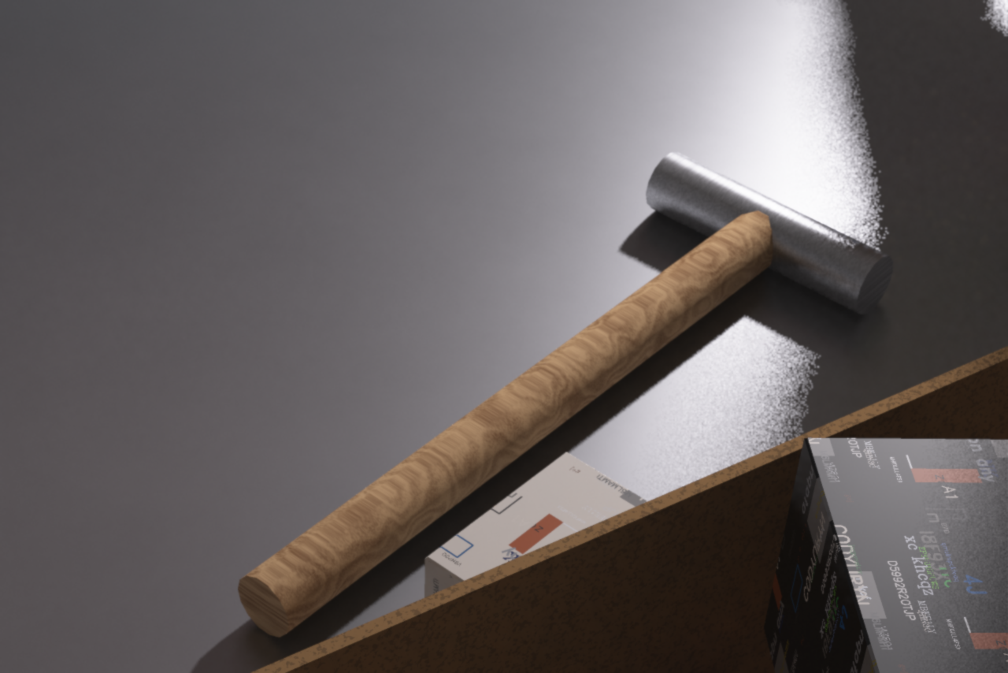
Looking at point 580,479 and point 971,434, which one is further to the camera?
point 580,479

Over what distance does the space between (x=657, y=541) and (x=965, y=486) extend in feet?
0.318

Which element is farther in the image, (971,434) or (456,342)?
(456,342)

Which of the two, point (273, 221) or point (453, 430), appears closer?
point (453, 430)

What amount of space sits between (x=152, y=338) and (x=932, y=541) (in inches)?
15.77

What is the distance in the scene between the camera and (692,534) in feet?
2.276

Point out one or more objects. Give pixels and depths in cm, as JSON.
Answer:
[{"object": "hammer", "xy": [570, 379], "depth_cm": 87.3}]

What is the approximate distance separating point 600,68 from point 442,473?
1.061 ft

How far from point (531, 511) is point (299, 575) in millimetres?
84

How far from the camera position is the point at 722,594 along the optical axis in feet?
2.368

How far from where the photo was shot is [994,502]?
63.6 cm

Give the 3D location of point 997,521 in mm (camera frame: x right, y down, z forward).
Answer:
(137, 51, 630)

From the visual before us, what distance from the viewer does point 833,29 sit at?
1.125 metres

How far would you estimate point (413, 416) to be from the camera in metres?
0.889

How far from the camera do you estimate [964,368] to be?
733mm

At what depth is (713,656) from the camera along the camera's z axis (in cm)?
73.9

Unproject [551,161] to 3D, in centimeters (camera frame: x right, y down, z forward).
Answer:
(2.2, -7.9, 102.8)

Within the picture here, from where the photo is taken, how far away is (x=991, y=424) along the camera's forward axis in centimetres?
75.5
